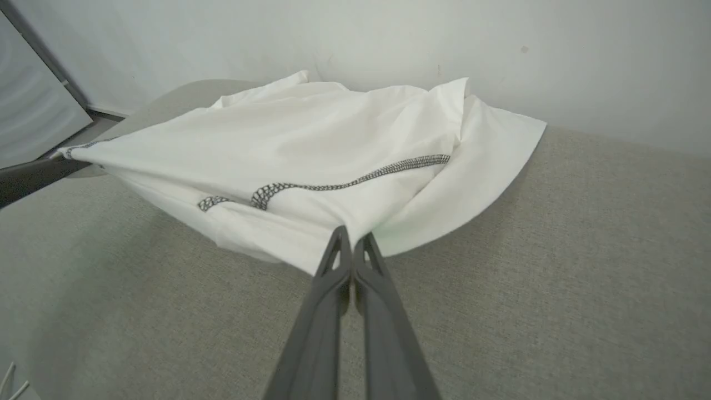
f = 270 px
1. what's the real distance the surface at (269, 283) to the surface at (94, 323)
[centimetres] Roughly is fine. Leave out the unit.
16
2. Guess how far the surface at (591, 297) is from the lens. [centimetres] Roughly is fine. Leave out the unit.
18
3. What distance is the surface at (515, 59) from the camera at (centimetres)? Roughly is fine. Leave out the unit.
41
4. Which is closest to the camera between the surface at (374, 45) and the surface at (521, 209)?
surface at (521, 209)
5. Tell me how far into the scene the surface at (634, 263) sits, measured from the camera. [centimetres] Roughly is fine. Leave out the unit.
19
6. Give me the range from the camera to the surface at (94, 323). [centimetres] Roughly is fine. Leave out the unit.
22
7. Checking: how far is the surface at (269, 283) from my camera right now (centimetres)? Roughly is fine. Leave out the unit.
22
